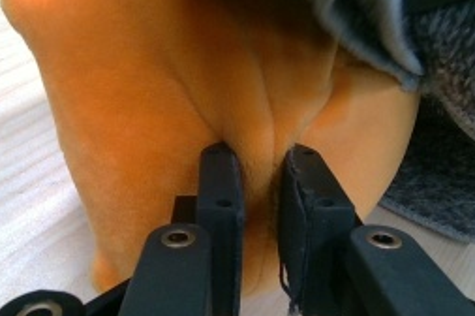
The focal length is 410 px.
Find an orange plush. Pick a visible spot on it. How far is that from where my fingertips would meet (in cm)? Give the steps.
Where the fingertips would meet: pixel (256, 183), depth ≈ 11.4 cm
Orange plush: pixel (190, 59), depth ≈ 10.9 cm
Forward = object depth - fingertip depth = 10.9 - 11.4 = -0.5 cm
Right of the fingertips ≈ -1.8 cm
Down from the fingertips ≈ -3.3 cm
Distance = √(forward² + right² + down²) = √((-0.5)² + (-1.8)² + (-3.3)²) = 3.8 cm
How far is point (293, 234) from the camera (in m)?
0.084
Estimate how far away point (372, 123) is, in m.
0.111
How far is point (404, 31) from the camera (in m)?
0.107
